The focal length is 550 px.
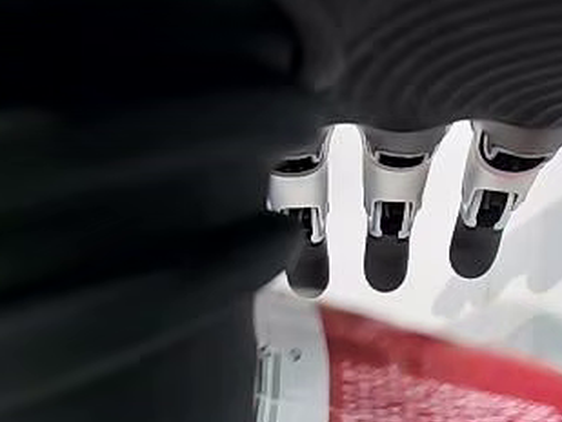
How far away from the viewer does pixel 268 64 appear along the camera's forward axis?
0.057 meters

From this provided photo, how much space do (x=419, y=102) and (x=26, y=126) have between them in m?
0.056

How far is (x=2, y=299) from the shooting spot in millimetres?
49

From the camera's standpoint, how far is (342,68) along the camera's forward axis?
0.241ft

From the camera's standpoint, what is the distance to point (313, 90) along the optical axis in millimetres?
65

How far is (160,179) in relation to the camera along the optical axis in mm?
51

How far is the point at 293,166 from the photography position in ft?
0.393

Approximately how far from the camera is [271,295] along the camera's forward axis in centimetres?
11.4

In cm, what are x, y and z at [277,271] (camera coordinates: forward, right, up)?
(6.2, 0.0, -0.7)

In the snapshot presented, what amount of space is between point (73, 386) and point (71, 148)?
2.2 cm

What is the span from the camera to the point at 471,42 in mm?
72

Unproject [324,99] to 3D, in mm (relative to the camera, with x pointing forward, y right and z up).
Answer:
(73, 6, 14)

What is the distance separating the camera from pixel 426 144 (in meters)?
0.102

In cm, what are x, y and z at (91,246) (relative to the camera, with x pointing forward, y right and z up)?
(5.0, -1.6, -0.3)
